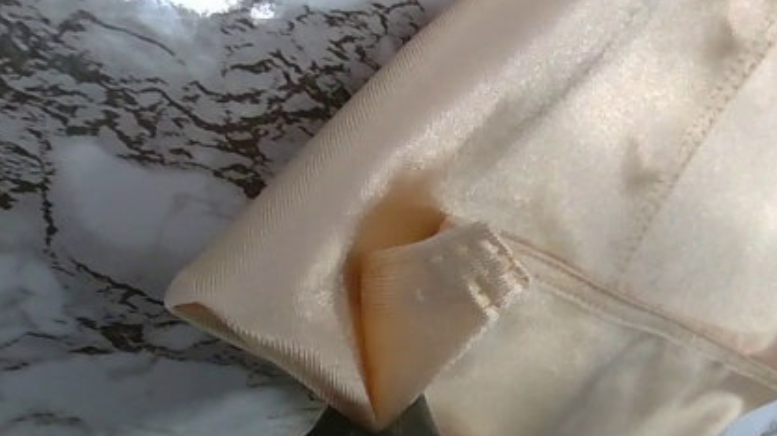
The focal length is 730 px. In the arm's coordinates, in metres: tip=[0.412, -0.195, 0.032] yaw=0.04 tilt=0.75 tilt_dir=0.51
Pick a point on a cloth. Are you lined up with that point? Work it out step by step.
Cloth: pixel (410, 308)
Going straight down, the gripper lands at: (345, 358)
Gap right in the picture ≈ 0.000 m
Gap up in the picture ≈ 0.024 m
Picture right, in the arm's axes = (cos(yaw), sin(yaw)) = (cos(0.04), sin(0.04)) = (0.999, 0.040)
Picture up, in the arm's axes = (-sin(yaw), cos(yaw)) = (-0.040, 0.999)
Move = gap right * picture right + gap up * picture up = 0.000 * (0.999, 0.040) + 0.024 * (-0.040, 0.999) = (-0.001, 0.024) m
Goal = tip + move = (0.412, -0.195) + (-0.001, 0.024) = (0.411, -0.171) m
Distance to move = sqrt((-0.001)^2 + 0.024^2) = 0.024 m
Lined up (within 0.02 m)? 0.024 >= 0.02, so no
